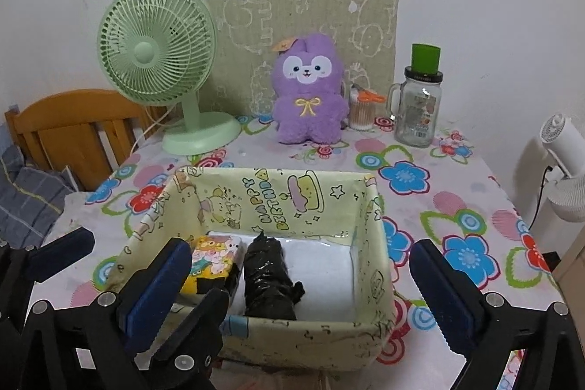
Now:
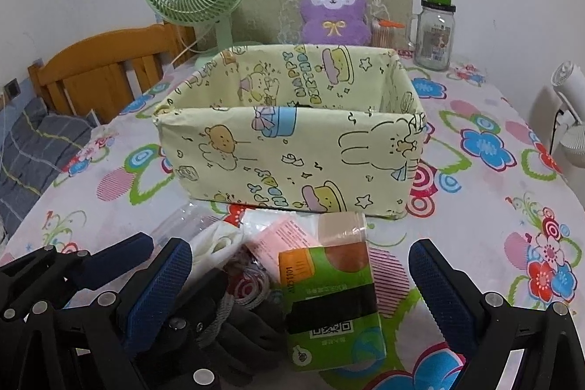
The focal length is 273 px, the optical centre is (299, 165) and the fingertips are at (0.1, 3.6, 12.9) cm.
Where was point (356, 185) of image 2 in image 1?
[318, 361]
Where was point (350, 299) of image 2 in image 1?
out of view
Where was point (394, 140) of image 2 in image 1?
[356, 344]
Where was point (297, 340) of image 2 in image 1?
out of view
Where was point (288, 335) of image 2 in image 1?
out of view
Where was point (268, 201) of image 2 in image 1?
[232, 357]
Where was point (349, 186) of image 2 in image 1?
[311, 362]
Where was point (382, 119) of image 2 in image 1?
[342, 335]
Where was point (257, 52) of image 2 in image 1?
[214, 176]
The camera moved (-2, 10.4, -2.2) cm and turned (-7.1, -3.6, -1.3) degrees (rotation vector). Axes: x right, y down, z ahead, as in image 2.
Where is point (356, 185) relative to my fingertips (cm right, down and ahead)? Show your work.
Same point in image 1: (318, 361)
Lens distortion: too large to triangulate
Depth by eye: about 19.2 cm
Right of the camera = (x - centre x) * depth / focal length = (356 - 299) * 19.2 / 273 = 4.0 cm
Down from the camera = (y - centre y) * depth / focal length = (185 - 165) * 19.2 / 273 = 1.4 cm
Offset = (right, down, depth) - fingertips = (4.0, 1.4, 19.2) - (0.1, 3.6, 12.9) = (3.9, -2.2, 6.3) cm
If I closed now, would that point be between the fingertips? no
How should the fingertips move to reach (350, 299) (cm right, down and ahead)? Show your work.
Same point in image 1: out of view, so can't triangulate
Depth by eye: about 13.4 cm
Right of the camera: about 2.8 cm
Down from the camera: about 7.3 cm
Offset = (right, down, depth) - fingertips = (2.8, 7.3, 13.4) - (0.1, 3.6, 12.9) = (2.7, 3.7, 0.5) cm
If I closed now, would that point be between the fingertips? no
